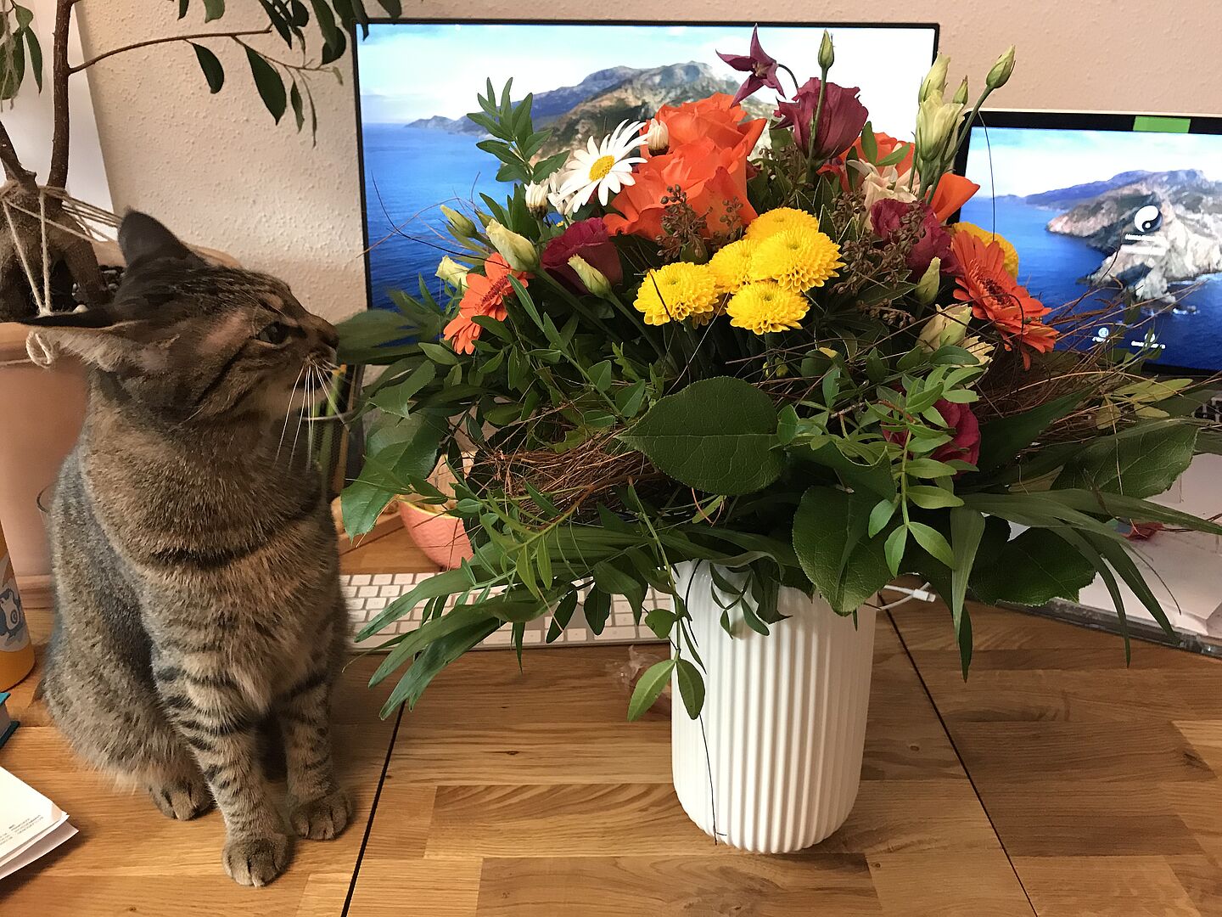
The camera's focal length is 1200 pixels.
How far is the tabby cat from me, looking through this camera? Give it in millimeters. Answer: 756 millimetres.
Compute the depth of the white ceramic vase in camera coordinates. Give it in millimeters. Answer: 706 millimetres.
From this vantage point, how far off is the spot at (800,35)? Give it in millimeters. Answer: 1034 millimetres.
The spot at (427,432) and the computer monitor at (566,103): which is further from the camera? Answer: The computer monitor at (566,103).
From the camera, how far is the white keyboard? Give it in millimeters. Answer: 944 millimetres.
